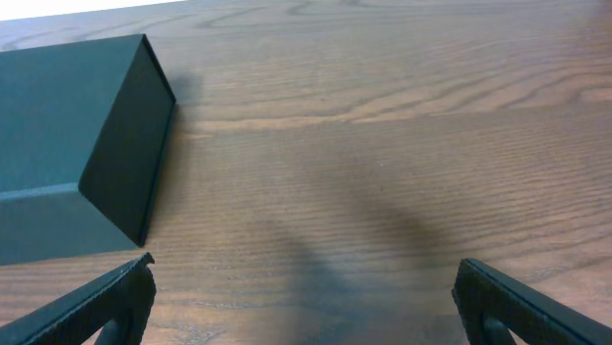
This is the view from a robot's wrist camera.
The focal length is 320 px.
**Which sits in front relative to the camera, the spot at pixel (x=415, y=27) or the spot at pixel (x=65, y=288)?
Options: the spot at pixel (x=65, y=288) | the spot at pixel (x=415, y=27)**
the spot at pixel (x=65, y=288)

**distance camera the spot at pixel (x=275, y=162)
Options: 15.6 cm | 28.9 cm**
28.9 cm

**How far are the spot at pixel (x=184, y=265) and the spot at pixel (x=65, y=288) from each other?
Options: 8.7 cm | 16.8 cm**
8.7 cm

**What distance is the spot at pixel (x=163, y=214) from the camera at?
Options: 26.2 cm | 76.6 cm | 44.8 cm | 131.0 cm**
26.2 cm

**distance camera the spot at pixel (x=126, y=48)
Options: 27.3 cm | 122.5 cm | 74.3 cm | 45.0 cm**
27.3 cm

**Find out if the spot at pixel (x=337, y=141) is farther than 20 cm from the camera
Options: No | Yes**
Yes

